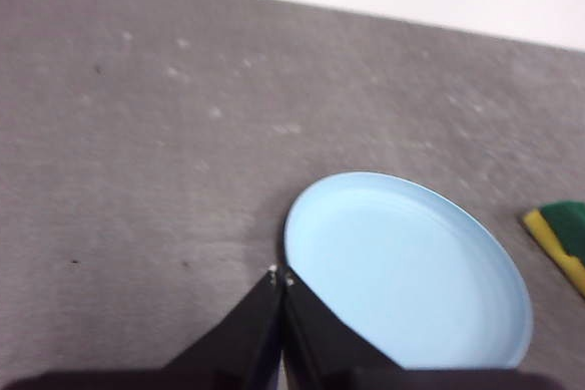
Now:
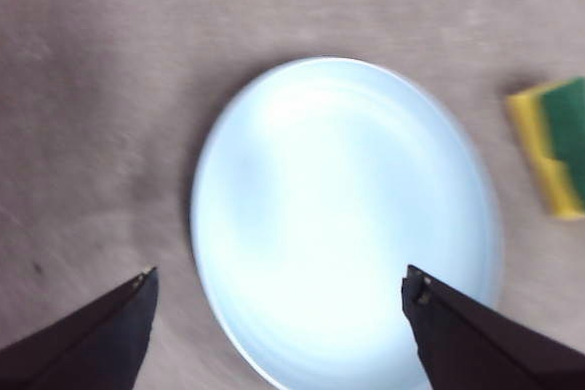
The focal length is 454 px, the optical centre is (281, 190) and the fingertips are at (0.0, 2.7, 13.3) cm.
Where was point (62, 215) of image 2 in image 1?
[202, 239]
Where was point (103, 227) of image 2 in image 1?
[227, 249]
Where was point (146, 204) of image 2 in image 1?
[253, 242]
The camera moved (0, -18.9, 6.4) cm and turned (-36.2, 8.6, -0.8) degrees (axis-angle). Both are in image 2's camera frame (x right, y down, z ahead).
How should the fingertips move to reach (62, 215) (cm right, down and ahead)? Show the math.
Match in image 1: (202, 239)
Lens distortion: small
Without the rotation = (202, 239) rotated by (36.2, -8.6, 0.8) degrees = (110, -80)
Shift in y = -80 − 215 = -295 px
Pixels from centre = -80 − 190 = -270 px
Depth = (focal length × move down − pixels from centre × move ahead) ÷ shift = (454 × (-18.9) − (-270) × 6.4) ÷ (-295) = (-8580.6 − (-1728)) ÷ (-295) = -6852.6 ÷ (-295) = 23.2 cm
Right of the camera = (x − centre x) × depth ÷ focal length = (62 − 281) × 23.2 ÷ 454 = -11.2 cm
Down from the camera = (y − centre y) × depth ÷ focal length = (215 − 190) × 23.2 ÷ 454 = 1.3 cm
Offset = (right, down, depth) − fingertips = (-11.2, 1.3, 23.2) − (0.0, 2.7, 13.3) = (-11.2, -1.4, 9.9) cm
Is that point where the fingertips would close? no
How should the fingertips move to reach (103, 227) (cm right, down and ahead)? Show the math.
Match in image 1: (227, 249)
Lens distortion: small
Without the rotation = (227, 249) rotated by (36.2, -8.6, 0.8) degrees = (143, -65)
Shift in y = -65 − 227 = -292 px
Pixels from centre = -65 − 190 = -255 px
Depth = (focal length × move down − pixels from centre × move ahead) ÷ shift = (454 × (-18.9) − (-255) × 6.4) ÷ (-292) = (-8580.6 − (-1632)) ÷ (-292) = -6948.6 ÷ (-292) = 23.8 cm
Right of the camera = (x − centre x) × depth ÷ focal length = (103 − 281) × 23.8 ÷ 454 = -9.3 cm
Down from the camera = (y − centre y) × depth ÷ focal length = (227 − 190) × 23.8 ÷ 454 = 1.9 cm
Offset = (right, down, depth) − fingertips = (-9.3, 1.9, 23.8) − (0.0, 2.7, 13.3) = (-9.3, -0.8, 10.5) cm
Is that point where the fingertips would close? no
